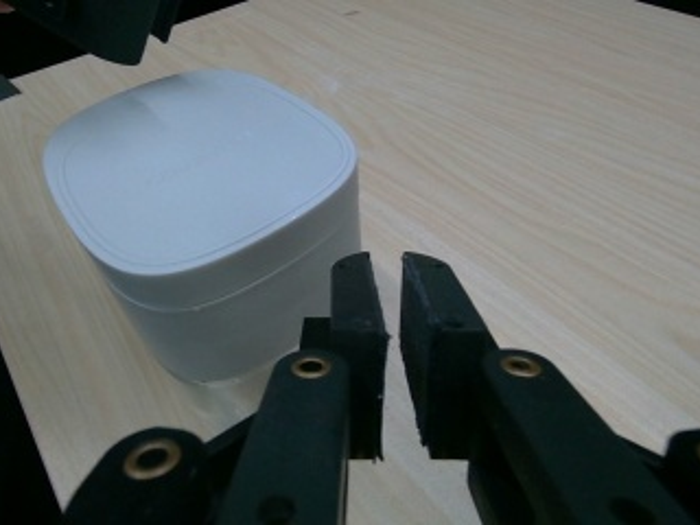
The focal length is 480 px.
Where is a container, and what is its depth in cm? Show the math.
Pixel: (202, 169)
Opposite edges: (108, 282), (340, 128)
Apparent size = sqrt((340 - 108)^2 + (282 - 128)^2) = 278 px
Real size ≈ 7.1 cm
Distance = focal length * real size / apparent size = 480 * 7.1 / 278 = 12.3 cm
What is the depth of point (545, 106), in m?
0.34
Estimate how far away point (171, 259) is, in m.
0.10
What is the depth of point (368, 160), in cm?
31.0
